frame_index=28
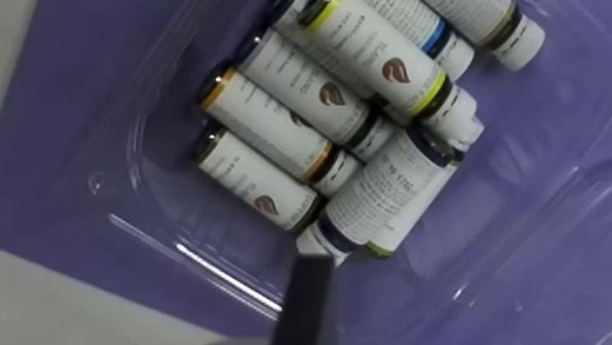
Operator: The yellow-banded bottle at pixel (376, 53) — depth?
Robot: around 33.7 cm
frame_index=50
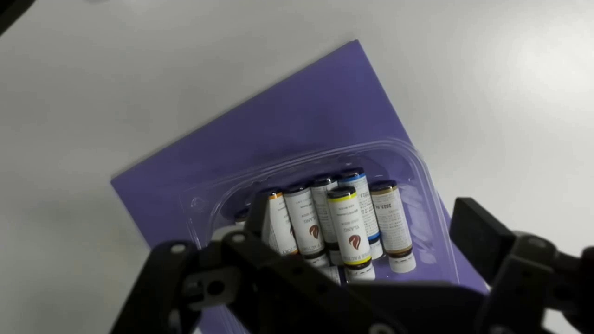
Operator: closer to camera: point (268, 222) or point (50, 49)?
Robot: point (268, 222)
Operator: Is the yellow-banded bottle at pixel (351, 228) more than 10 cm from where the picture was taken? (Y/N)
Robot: Y
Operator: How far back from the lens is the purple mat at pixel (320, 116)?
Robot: around 30.2 cm
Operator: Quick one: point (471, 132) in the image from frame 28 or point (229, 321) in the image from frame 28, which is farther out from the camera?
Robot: point (229, 321) in the image from frame 28
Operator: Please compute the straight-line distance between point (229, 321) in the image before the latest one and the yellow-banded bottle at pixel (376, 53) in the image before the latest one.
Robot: around 17.8 cm
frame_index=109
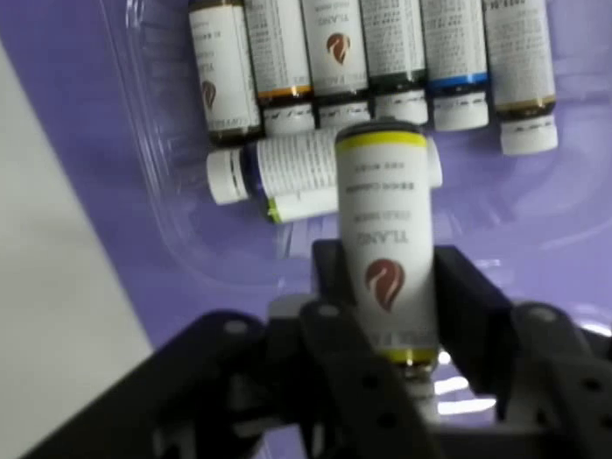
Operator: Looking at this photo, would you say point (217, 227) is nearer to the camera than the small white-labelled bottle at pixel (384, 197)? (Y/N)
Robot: N
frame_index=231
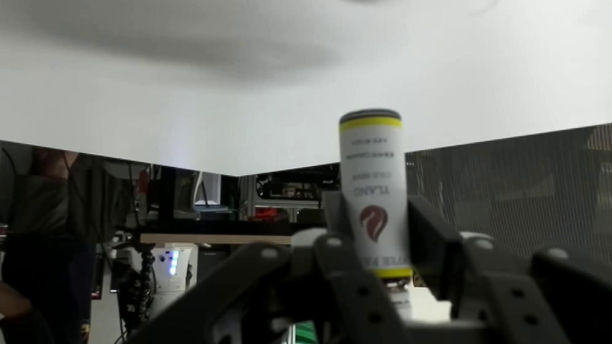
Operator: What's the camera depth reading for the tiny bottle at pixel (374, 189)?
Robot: around 15.6 cm
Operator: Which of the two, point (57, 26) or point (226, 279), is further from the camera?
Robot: point (57, 26)
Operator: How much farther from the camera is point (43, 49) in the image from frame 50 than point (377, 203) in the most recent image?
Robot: 14.8 cm
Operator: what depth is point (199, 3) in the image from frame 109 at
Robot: around 26.6 cm
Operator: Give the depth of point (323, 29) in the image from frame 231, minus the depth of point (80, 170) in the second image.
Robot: -15.2 cm
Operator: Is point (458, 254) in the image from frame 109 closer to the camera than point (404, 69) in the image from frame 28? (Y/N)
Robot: Y
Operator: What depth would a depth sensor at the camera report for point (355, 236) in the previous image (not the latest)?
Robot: around 16.4 cm
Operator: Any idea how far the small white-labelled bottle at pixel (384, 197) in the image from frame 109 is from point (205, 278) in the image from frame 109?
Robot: around 16.9 cm
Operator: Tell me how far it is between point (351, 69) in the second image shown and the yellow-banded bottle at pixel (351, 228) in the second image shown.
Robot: around 13.6 cm
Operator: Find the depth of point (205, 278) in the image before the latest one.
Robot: around 31.3 cm
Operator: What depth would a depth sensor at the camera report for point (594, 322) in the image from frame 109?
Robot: around 30.7 cm
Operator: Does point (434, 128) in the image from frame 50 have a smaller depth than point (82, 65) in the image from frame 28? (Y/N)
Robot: Y
